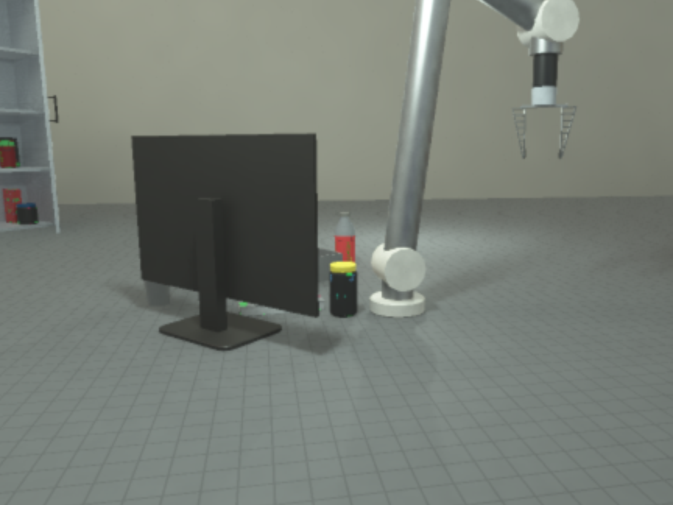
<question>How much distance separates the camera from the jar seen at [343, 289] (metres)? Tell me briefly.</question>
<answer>The depth of the jar seen at [343, 289] is 1.272 m.</answer>
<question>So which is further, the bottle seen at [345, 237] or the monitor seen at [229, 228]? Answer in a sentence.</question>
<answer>Comparing the monitor seen at [229, 228] and the bottle seen at [345, 237], the more distant object is the bottle.</answer>
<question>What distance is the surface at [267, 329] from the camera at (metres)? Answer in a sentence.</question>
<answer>The range from the camera to the surface at [267, 329] is 1.184 m.</answer>
